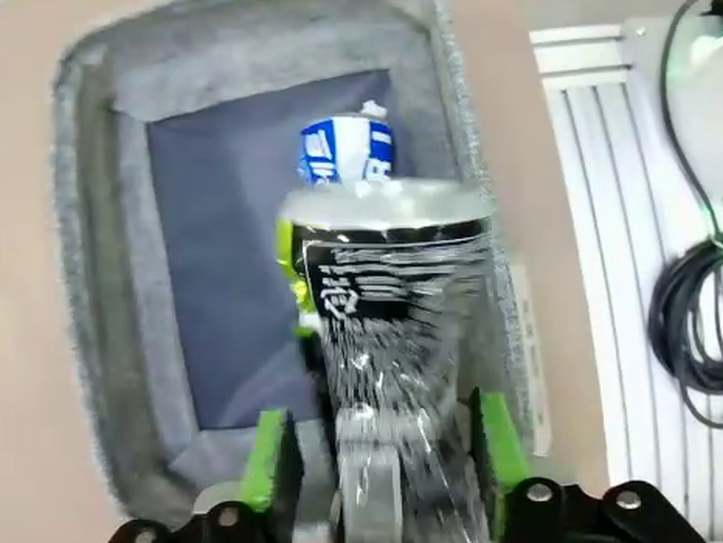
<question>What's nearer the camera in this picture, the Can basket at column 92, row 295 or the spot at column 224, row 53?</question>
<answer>The Can basket at column 92, row 295</answer>
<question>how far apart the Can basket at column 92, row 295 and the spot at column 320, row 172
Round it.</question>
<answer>14 cm</answer>
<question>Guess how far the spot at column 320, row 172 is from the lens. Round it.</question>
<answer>29 cm</answer>
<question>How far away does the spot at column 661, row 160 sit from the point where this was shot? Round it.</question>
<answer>46 cm</answer>
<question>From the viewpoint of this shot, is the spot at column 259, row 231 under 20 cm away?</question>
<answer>Nope</answer>
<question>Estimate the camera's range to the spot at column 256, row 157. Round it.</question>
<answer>34 cm</answer>
